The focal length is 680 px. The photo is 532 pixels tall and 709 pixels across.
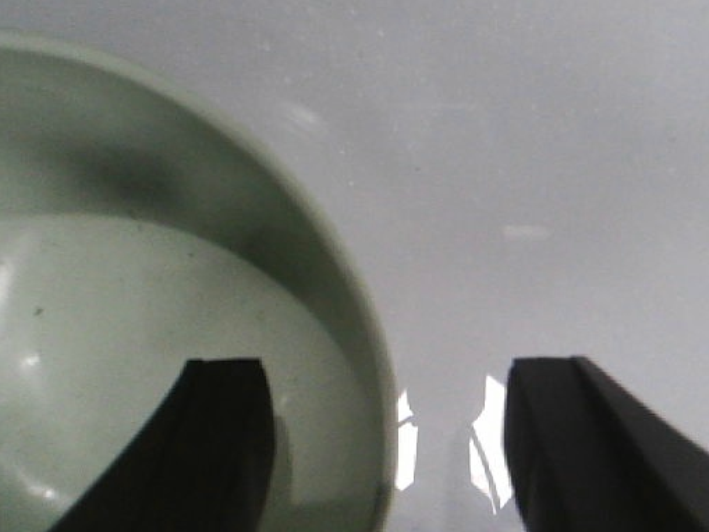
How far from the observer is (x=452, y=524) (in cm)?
19.0

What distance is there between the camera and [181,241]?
17.2cm

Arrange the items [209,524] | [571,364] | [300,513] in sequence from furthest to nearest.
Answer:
1. [300,513]
2. [571,364]
3. [209,524]

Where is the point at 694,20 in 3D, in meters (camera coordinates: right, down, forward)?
(0.082, -0.059, 0.162)

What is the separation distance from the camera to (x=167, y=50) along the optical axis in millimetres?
174

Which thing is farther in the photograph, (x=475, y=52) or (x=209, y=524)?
(x=475, y=52)

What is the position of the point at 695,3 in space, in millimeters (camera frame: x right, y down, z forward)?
(82, -63, 162)

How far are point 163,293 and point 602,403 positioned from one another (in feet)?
0.379

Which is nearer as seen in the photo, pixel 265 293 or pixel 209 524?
pixel 209 524

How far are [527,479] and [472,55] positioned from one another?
0.108 meters

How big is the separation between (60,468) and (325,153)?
105mm

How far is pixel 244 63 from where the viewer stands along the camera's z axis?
0.173 m

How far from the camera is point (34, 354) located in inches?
7.06

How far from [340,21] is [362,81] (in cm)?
1.6

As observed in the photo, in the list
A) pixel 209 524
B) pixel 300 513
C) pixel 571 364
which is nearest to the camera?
pixel 209 524

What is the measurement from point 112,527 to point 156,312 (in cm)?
10.3

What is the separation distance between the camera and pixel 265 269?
17.1 cm

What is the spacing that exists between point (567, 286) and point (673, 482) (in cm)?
10.2

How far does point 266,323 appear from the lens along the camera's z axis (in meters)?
0.173

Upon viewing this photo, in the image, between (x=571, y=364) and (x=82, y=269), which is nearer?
(x=571, y=364)

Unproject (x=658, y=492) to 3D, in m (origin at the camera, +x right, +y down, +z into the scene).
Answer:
(0.034, 0.025, 0.079)

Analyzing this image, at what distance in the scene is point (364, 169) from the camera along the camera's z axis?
175 mm

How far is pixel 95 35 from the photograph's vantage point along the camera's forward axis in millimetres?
175
